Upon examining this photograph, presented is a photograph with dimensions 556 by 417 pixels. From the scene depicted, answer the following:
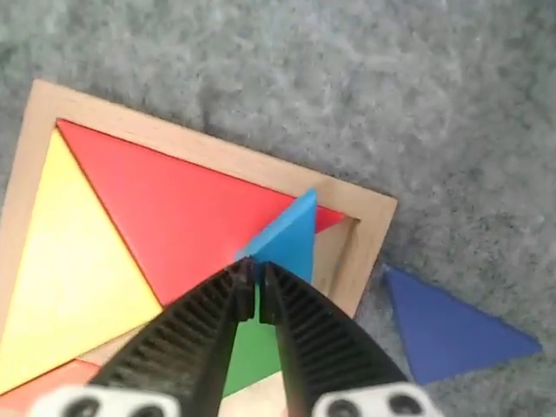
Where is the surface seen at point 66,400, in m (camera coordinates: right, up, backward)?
(-0.038, -0.036, -0.073)

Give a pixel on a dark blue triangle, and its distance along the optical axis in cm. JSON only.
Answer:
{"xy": [452, 334], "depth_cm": 14.3}

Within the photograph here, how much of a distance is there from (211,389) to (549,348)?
13.3cm

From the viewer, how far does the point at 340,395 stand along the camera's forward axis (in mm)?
76

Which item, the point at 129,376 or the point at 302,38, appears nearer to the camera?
the point at 129,376

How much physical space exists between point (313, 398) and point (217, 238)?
0.212 ft

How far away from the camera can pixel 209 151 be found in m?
0.125

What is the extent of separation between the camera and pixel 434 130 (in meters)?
0.134

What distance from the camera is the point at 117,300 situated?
0.435ft

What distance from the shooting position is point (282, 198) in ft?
0.423

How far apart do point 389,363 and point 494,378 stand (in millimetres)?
93

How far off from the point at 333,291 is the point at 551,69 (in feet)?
0.341

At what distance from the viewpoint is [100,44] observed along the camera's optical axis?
5.07 inches

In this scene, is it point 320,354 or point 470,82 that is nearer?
point 320,354

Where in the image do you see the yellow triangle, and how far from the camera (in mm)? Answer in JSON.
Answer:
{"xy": [69, 294], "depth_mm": 132}

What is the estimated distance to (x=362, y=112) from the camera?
13.3 centimetres

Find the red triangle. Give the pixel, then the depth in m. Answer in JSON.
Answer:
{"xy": [174, 217], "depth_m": 0.129}

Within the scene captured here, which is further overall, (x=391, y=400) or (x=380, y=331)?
(x=380, y=331)

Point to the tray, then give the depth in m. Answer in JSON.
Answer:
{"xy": [217, 155], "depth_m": 0.125}

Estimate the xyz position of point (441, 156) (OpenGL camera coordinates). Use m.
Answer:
(0.058, 0.016, -0.136)

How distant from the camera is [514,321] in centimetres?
14.7
